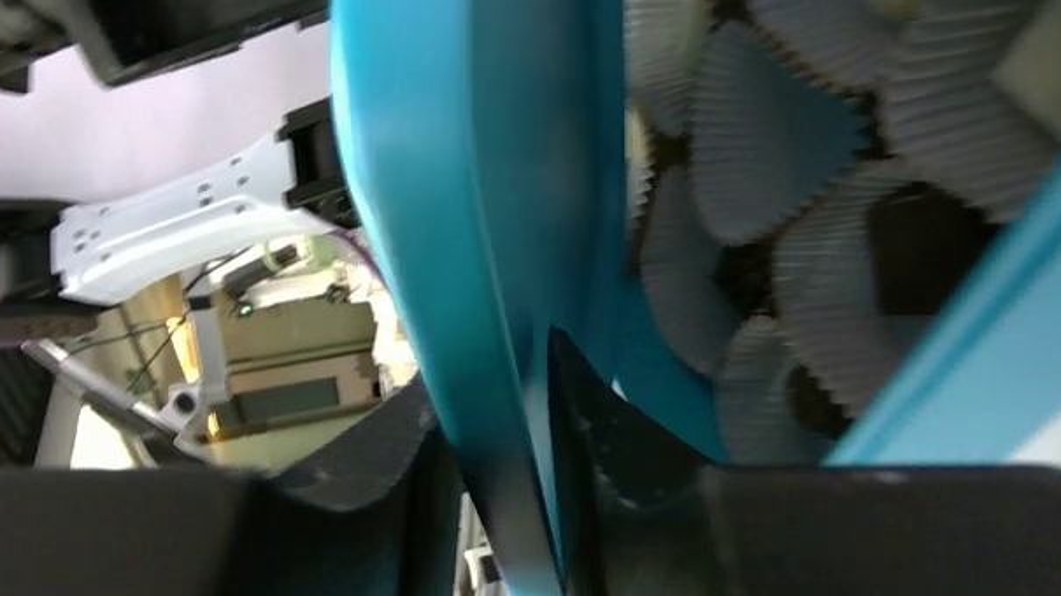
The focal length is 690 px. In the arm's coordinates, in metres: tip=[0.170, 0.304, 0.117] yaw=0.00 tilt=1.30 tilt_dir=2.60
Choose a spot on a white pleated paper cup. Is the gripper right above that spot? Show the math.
White pleated paper cup: at (697, 318)
Spot straight below the gripper: (851, 289)
Offset right in the picture: about -0.064 m
Offset up in the picture: about -0.037 m
Picture right, in the arm's axes = (cos(yaw), sin(yaw)) = (cos(0.00), sin(0.00)) = (1.000, 0.000)
Picture up, in the arm's axes = (-sin(yaw), cos(yaw)) = (0.000, 1.000)
Move = offset right * picture right + offset up * picture up = -0.064 * (1.000, 0.000) + (-0.037) * (0.000, 1.000) = (-0.064, -0.037) m
New position = tip + move = (0.170, 0.304) + (-0.064, -0.037) = (0.106, 0.267) m
Length of the move = sqrt((-0.064)^2 + (-0.037)^2) = 0.074 m
Lined up (within 0.02 m)? 0.074 >= 0.02, so no
